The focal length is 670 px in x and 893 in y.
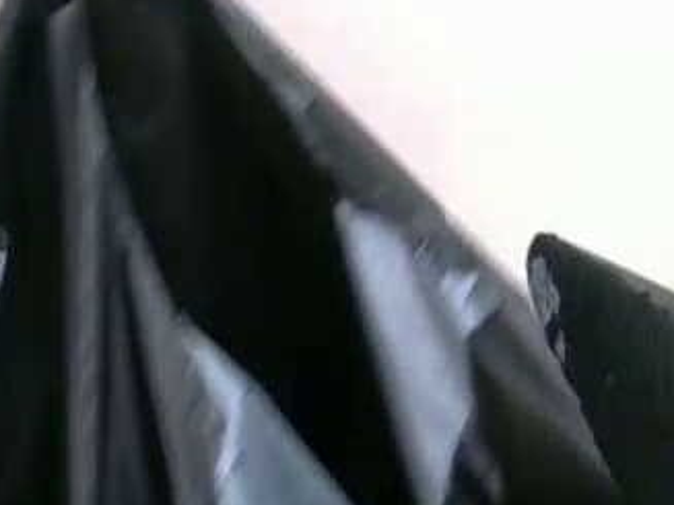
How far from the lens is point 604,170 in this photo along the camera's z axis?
46.6 cm

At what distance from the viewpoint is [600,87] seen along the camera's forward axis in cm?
44.7

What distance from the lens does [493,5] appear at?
37.0 centimetres

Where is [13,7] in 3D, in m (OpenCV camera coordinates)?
(-0.100, -0.057, 0.191)

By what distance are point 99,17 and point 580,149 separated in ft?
1.086

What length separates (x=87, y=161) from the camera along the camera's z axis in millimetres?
191

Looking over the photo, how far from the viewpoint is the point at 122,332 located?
19.1 centimetres

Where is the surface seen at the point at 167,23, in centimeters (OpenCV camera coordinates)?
(-5.3, -5.4, 20.5)

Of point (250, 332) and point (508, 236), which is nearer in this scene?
point (250, 332)

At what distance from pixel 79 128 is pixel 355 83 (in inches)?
6.32

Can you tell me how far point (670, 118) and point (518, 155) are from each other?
0.522 feet

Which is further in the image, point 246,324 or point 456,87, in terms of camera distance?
point 456,87

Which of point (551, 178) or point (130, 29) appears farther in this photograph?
point (551, 178)

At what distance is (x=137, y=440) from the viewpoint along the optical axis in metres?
0.187

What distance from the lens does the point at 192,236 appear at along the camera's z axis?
0.673ft

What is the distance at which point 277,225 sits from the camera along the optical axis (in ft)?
0.688

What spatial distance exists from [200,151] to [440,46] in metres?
0.179
